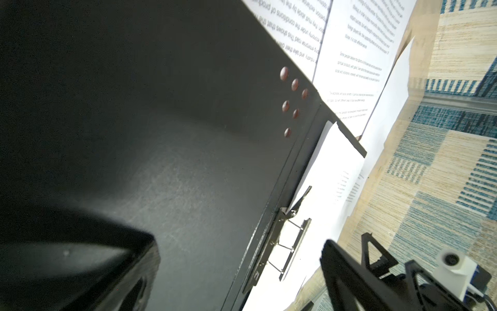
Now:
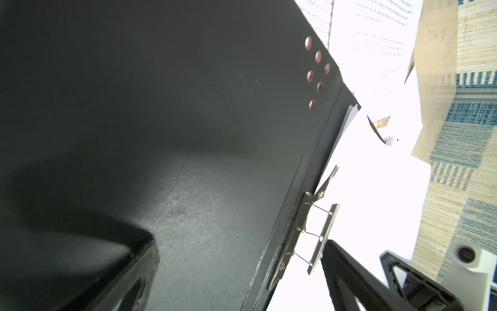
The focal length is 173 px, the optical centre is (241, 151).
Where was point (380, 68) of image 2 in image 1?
[367, 71]
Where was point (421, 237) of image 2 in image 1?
[376, 223]
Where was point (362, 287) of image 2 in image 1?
on the gripper
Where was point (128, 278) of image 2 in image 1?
on the gripper
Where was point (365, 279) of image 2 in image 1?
on the gripper
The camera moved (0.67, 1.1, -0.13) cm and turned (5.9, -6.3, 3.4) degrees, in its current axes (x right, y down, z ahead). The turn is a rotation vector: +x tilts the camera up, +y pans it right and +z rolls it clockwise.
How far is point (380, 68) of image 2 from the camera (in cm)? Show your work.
In image 1: (367, 71)
Lens distortion: small, but non-square pixels can throw off triangulation
Estimated depth ≈ 18.0 cm
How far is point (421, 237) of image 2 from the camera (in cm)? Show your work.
In image 1: (376, 223)
Lens distortion: small, but non-square pixels can throw off triangulation
Estimated depth ≈ 55.9 cm
